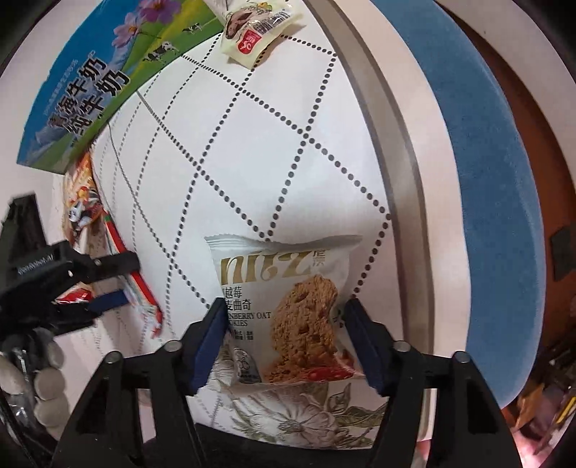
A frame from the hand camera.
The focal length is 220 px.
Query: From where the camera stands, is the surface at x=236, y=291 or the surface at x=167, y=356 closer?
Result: The surface at x=167, y=356
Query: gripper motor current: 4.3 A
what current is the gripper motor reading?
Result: 4.3 A
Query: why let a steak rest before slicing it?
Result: Resting helps the meat hold on to its juices when it's cut.
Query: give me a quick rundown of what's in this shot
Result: A black two-finger gripper is positioned over a clear snack packet on a quilted white surface, with a few other wrapped items and a blue-green box nearby.
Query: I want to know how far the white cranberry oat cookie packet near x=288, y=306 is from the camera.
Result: 10.5 centimetres
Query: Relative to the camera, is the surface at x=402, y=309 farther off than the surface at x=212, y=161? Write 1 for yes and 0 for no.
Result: 0
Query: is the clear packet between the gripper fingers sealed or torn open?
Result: Sealed
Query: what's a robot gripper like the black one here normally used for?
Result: It's used for grasping and moving objects.
